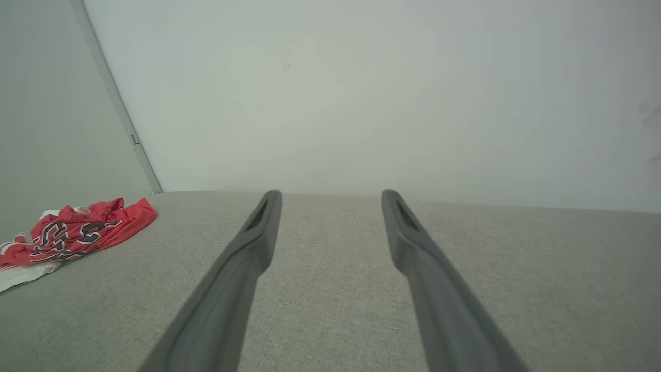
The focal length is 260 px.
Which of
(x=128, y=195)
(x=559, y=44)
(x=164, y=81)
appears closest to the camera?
(x=559, y=44)

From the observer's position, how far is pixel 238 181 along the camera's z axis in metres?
0.843

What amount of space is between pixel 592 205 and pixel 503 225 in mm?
366

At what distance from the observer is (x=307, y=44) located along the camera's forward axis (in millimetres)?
584

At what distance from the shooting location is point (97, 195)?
2.652ft

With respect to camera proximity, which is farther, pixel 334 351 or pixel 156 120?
pixel 156 120

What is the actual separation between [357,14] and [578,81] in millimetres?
446

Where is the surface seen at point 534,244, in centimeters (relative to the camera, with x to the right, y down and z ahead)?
(25.5, 7.6, 30.2)

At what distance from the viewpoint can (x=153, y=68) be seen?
76.5cm

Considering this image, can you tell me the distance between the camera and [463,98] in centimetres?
52.1

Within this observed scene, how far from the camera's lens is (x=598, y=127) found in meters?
0.460

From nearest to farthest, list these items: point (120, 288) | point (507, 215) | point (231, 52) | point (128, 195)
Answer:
point (120, 288) → point (507, 215) → point (231, 52) → point (128, 195)

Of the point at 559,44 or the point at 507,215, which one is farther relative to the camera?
the point at 559,44

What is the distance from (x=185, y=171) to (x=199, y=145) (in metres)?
0.148

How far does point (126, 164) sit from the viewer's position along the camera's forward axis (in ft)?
2.916

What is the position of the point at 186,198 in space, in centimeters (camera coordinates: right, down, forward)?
(-33.5, 3.6, 58.8)

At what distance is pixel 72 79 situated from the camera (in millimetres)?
728

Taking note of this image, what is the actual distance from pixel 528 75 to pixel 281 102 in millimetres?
544

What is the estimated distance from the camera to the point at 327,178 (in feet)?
2.348

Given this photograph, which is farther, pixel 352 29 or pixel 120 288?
pixel 352 29

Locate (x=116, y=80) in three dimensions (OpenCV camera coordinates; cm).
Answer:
(-72.9, -35.5, 83.9)

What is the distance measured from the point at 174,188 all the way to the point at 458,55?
1.031 metres

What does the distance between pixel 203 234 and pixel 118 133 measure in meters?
0.737
